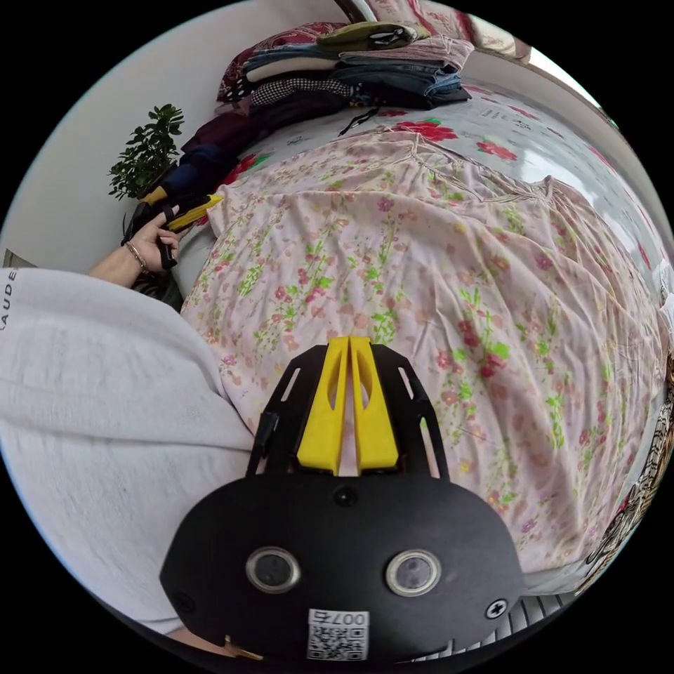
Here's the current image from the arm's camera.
Question: From this vantage point, how far off is point 318,220, in metres? A rough figure will do. Just the number.
Answer: 0.32

Question: Could you check if the point at pixel 421,246 is closer to the camera than 0.4 m? True or false?
Answer: True.

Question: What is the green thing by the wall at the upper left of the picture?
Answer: A leafy plant

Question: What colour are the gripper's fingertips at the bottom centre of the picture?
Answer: Yellow

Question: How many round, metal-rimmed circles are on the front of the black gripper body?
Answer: There are two round, metal-rimmed circles.

Question: Estimate depth: point 425,243. In metres, please. A rough figure will do. Just the number.
Answer: 0.24

